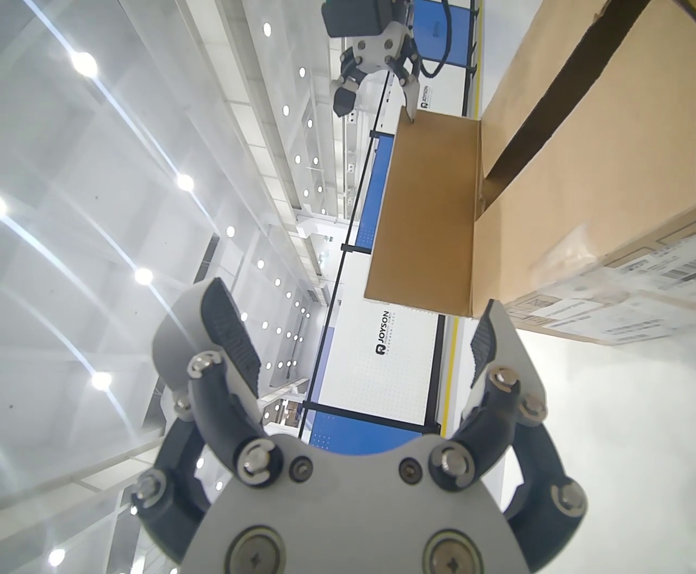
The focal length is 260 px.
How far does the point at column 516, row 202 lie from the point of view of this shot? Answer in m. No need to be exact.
Somewhere near 0.2 m.

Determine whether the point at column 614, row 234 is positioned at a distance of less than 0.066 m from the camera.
No

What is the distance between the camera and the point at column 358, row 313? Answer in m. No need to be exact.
Roughly 2.4 m.

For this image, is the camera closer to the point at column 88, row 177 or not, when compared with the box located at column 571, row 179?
No

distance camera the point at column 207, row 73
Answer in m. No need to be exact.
It's roughly 6.0 m from the lens.

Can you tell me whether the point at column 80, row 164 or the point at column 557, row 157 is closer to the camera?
The point at column 557, row 157 is nearer.

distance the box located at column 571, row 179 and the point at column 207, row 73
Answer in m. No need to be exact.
8.7 m or so.

